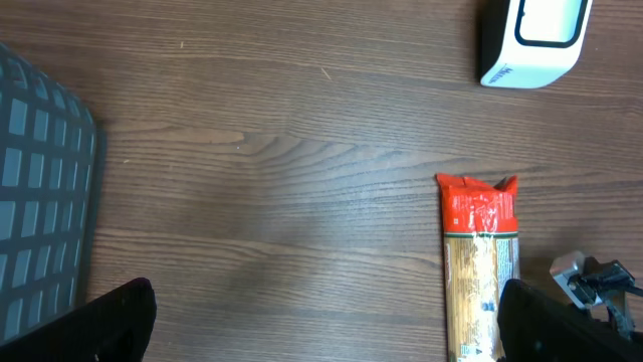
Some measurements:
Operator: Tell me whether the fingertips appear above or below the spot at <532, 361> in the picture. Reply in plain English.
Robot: In the picture, the fingertips are above the spot at <532, 361>.
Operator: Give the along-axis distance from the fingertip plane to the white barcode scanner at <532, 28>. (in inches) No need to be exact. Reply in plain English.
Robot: The white barcode scanner at <532, 28> lies ahead of the gripper tips, along the gripper axis, by 12 inches.
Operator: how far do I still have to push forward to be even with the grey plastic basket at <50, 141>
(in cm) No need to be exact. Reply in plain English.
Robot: Moving straight along its axis, the tool tip reaches the level of the grey plastic basket at <50, 141> after 19 centimetres.
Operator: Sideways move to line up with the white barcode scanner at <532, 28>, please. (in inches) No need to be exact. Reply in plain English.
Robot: The left/right displacement of the white barcode scanner at <532, 28> relative to the tool tip is 9 inches to the right.
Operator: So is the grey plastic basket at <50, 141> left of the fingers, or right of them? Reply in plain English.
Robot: The grey plastic basket at <50, 141> lies to the gripper's left.
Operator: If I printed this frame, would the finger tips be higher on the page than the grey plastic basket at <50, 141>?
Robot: No.
